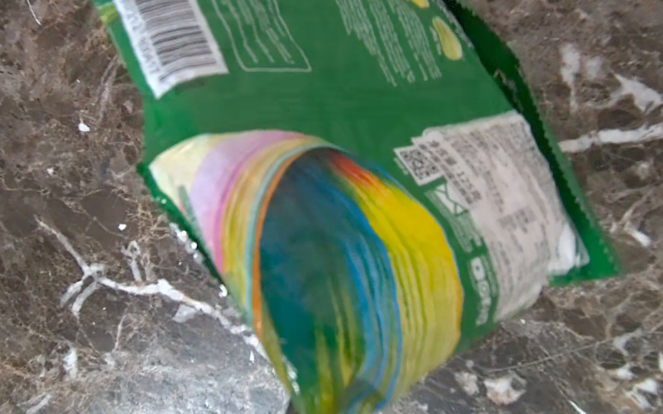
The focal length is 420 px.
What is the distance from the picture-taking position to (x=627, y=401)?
0.608ft

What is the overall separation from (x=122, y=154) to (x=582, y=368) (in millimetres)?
240

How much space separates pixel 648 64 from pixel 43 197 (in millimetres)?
305

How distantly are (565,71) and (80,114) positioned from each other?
0.245 m

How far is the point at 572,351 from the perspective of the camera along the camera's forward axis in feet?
0.617

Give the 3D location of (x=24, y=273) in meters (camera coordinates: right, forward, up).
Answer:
(-0.176, 0.240, -0.035)

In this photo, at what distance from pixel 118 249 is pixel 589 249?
22.8cm

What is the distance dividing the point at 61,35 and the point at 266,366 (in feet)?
0.671

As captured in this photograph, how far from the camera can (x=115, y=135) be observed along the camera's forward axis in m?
0.224

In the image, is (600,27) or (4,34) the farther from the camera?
(4,34)

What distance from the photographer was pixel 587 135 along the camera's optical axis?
181mm

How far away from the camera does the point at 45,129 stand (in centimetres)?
23.3

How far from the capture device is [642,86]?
0.176 meters

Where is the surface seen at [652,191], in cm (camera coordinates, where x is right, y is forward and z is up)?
(13.2, 17.8, 0.7)

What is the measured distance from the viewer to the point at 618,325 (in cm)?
18.4

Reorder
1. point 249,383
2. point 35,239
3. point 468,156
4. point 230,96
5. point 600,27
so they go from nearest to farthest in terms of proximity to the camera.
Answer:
1. point 230,96
2. point 468,156
3. point 600,27
4. point 249,383
5. point 35,239

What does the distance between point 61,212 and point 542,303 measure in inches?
9.82

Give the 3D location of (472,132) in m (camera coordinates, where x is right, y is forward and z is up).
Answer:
(0.041, 0.123, 0.021)

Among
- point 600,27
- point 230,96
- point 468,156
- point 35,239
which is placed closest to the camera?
point 230,96

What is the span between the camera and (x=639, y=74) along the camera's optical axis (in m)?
0.176

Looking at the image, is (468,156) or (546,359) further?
(546,359)

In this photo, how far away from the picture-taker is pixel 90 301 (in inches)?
9.16
